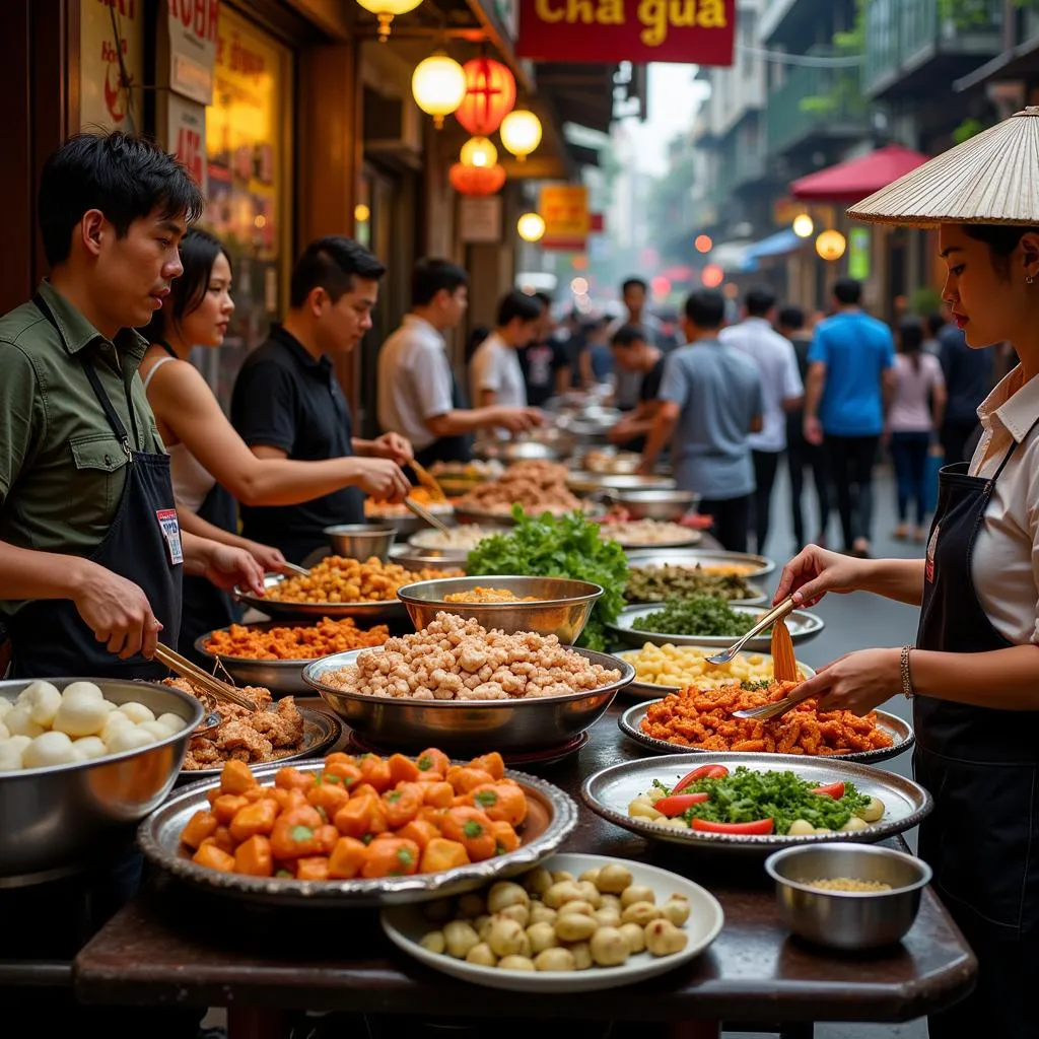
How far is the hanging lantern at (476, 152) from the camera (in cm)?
1111.7
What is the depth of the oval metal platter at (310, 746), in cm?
299.6
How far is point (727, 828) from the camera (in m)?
2.365
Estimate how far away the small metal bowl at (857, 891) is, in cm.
202.3
